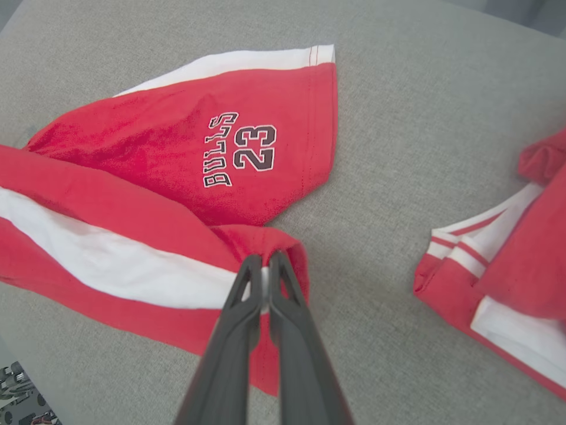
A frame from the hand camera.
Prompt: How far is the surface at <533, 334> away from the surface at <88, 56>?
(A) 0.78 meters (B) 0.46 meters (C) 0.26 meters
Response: B

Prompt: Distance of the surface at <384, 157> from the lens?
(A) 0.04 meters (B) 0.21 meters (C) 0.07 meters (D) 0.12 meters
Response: B

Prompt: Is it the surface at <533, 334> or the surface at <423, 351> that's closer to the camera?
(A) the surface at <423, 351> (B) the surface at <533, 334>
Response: B

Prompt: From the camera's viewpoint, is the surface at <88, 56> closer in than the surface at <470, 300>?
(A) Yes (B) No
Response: B

